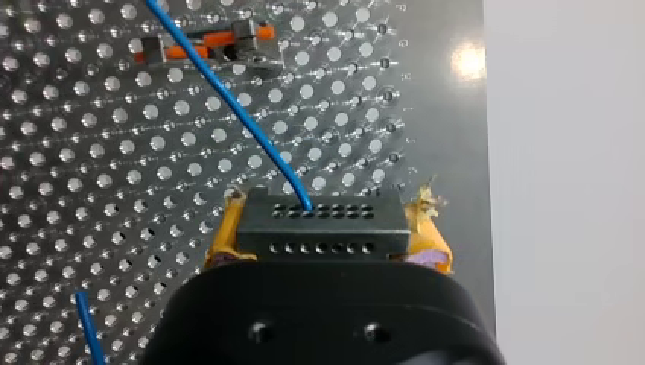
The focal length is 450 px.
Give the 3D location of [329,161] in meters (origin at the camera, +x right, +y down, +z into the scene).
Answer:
(0.006, -0.017, 0.299)

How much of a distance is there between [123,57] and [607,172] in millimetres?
322

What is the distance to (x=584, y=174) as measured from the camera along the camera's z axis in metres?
0.30

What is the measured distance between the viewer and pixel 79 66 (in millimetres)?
285

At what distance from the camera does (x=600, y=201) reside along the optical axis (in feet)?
1.01

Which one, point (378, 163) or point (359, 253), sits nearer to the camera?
point (359, 253)

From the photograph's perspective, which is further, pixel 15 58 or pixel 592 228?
pixel 592 228

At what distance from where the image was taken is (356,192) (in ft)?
1.00

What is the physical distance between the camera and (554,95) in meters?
0.29

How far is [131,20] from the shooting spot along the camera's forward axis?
0.28 meters

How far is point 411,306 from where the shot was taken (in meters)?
0.08

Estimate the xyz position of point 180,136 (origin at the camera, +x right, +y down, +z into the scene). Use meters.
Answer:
(-0.091, -0.033, 0.295)

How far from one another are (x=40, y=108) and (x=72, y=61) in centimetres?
3.8

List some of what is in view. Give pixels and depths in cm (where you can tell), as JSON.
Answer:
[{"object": "connector", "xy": [318, 218], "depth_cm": 11.7}, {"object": "blue cable", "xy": [228, 98]}]

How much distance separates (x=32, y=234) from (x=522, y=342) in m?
0.35

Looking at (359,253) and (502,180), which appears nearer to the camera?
(359,253)

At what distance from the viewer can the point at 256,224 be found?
0.12 metres

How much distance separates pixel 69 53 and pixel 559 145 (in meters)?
0.32
